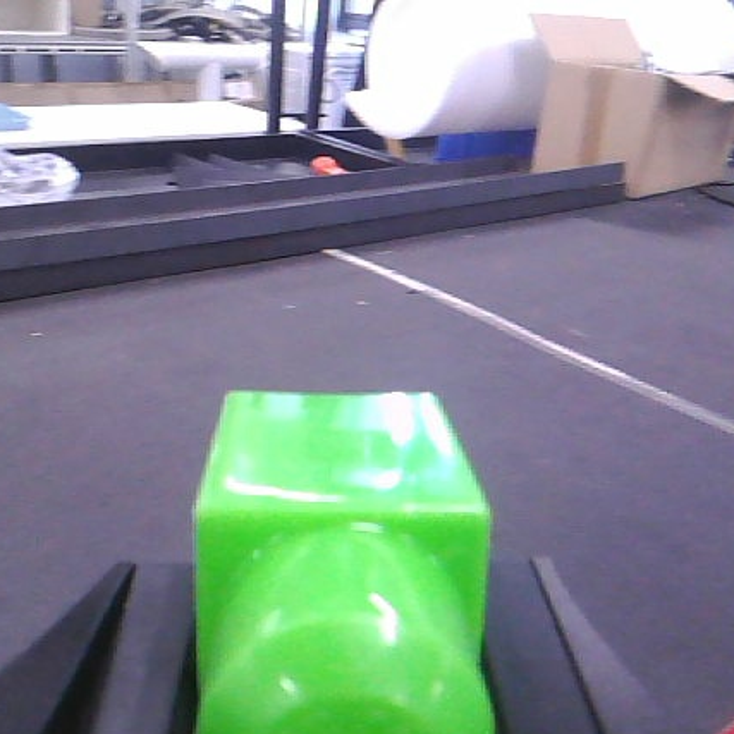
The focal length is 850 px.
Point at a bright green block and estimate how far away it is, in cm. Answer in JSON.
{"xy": [342, 514], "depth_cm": 9.7}
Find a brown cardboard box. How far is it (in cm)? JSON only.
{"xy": [609, 110], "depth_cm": 158.5}
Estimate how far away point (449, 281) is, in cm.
121.6
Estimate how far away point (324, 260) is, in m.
1.278
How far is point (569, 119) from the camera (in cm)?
166.2
